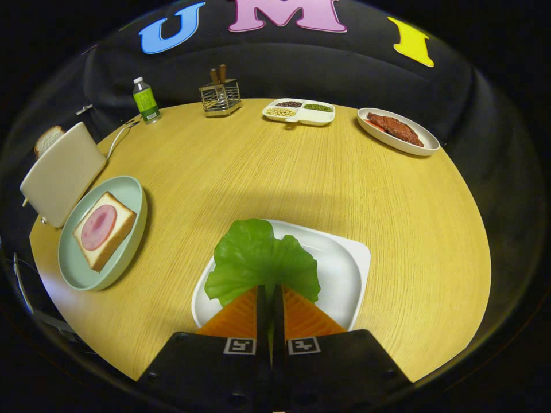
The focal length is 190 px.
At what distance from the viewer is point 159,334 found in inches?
4.76

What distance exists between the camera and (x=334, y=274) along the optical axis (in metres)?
0.161

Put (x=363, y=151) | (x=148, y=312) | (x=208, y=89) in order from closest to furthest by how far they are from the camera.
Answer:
(x=148, y=312) < (x=363, y=151) < (x=208, y=89)

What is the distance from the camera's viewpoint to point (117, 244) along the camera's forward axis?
0.176 metres

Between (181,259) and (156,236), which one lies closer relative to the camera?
(181,259)

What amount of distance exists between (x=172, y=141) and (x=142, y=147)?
0.103 m

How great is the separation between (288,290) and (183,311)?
0.112 metres

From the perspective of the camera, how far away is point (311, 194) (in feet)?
0.762

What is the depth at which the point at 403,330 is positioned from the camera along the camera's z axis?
111mm

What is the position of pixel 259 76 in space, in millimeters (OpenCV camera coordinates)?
(-50, -484, 463)

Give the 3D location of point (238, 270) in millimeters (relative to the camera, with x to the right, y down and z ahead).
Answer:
(-32, 62, 150)

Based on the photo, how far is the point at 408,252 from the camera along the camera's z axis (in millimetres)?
169

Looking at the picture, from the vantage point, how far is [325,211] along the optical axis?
21.4 centimetres

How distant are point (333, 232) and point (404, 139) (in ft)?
0.995

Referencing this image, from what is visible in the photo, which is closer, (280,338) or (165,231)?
(280,338)

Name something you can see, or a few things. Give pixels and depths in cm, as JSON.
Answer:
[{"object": "white tray", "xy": [345, 275], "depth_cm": 15.8}, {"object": "lettuce leaf", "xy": [259, 258], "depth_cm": 15.6}]

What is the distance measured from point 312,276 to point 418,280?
127mm

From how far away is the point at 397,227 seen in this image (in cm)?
19.2
